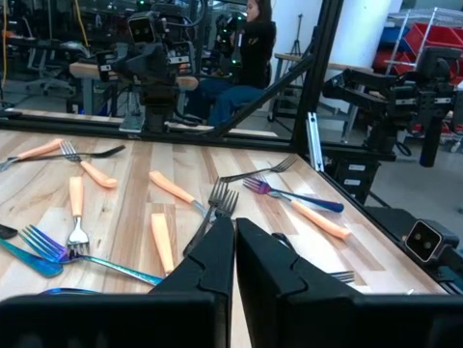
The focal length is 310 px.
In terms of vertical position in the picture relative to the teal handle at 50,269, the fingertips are further up.
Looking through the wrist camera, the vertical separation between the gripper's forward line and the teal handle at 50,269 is 14.4 centimetres down.
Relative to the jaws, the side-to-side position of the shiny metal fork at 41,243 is 19.6 centimetres to the left.
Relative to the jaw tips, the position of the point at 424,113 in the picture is higher.
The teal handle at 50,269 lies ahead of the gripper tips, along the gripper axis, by 17.2 centimetres.
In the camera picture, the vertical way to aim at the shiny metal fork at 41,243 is down.
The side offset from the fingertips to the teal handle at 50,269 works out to 17.0 centimetres to the left.
